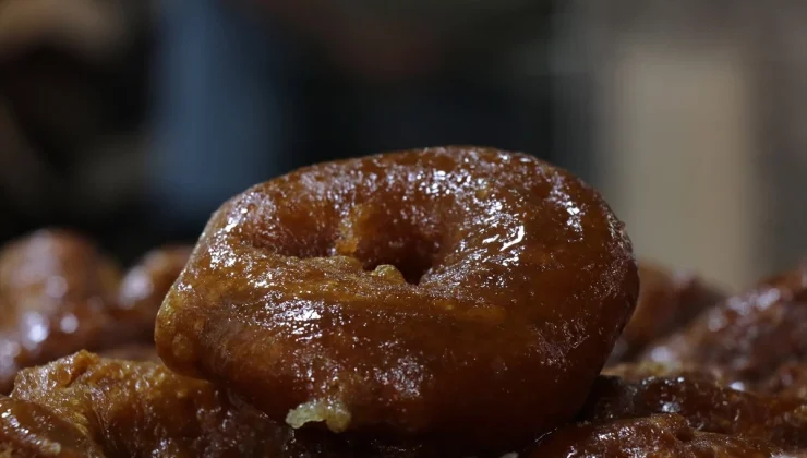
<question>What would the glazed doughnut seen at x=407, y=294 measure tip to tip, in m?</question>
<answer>The longest visible dimension of the glazed doughnut seen at x=407, y=294 is 0.077 meters.</answer>
